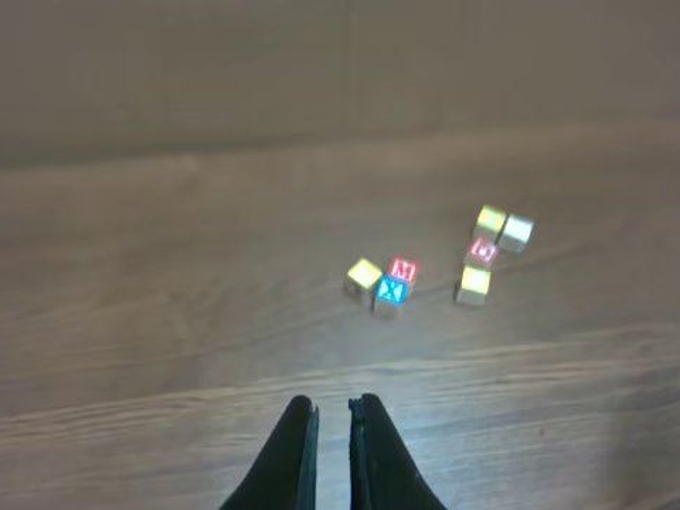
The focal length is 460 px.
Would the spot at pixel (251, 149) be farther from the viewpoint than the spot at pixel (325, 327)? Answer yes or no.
yes

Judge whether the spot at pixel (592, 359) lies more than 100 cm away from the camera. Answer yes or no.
no

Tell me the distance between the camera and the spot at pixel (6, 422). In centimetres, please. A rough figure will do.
around 44 cm

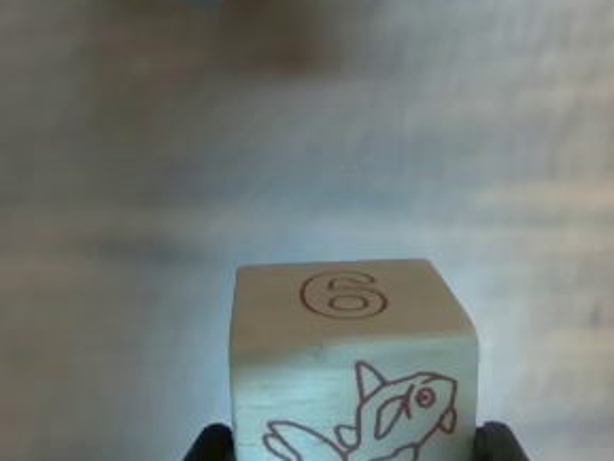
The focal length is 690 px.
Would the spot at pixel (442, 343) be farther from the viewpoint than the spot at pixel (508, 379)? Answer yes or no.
no

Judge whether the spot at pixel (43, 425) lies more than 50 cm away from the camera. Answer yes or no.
no

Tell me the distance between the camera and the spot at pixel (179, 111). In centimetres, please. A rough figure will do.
around 15 cm

